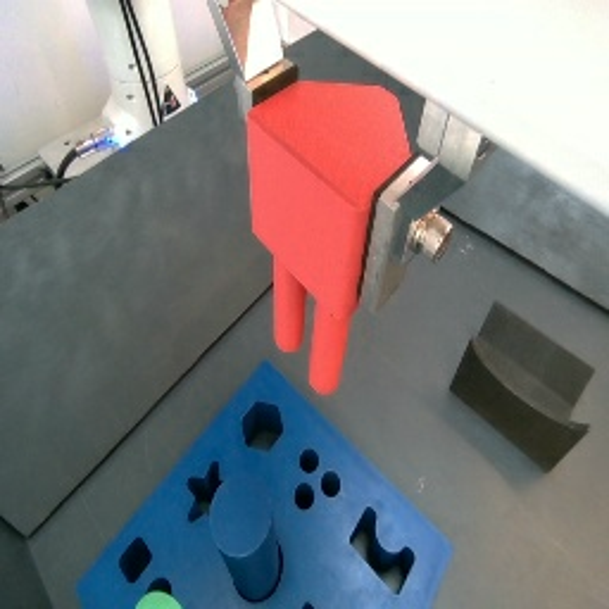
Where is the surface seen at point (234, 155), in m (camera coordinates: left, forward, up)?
(0.085, 0.503, 0.154)

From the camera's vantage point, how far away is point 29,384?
372 mm

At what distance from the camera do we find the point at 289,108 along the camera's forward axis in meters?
0.134

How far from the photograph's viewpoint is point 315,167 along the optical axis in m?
0.117

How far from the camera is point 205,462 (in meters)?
0.359

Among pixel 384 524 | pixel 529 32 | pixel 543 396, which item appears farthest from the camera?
pixel 543 396

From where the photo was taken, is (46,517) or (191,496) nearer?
(191,496)

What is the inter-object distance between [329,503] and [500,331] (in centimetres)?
28.6

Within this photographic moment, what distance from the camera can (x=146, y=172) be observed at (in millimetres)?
441

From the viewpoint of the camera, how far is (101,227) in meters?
0.412

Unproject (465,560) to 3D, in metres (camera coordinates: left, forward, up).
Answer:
(-0.163, 0.359, -0.185)

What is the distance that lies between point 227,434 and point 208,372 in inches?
4.32

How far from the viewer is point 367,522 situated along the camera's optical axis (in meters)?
0.353

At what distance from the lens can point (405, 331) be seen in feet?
1.629

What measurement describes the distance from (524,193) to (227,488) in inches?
21.24

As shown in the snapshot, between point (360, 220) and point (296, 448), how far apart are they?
0.284m

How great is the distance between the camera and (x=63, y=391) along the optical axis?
388 mm

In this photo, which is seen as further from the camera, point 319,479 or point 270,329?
point 270,329

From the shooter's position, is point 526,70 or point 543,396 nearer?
point 526,70

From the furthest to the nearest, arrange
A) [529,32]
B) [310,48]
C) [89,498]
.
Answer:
[310,48], [89,498], [529,32]

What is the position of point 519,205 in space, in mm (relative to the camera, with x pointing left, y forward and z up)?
(-334, 555, 114)

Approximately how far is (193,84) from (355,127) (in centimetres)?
88.5

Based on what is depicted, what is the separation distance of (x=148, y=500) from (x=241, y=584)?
0.397ft
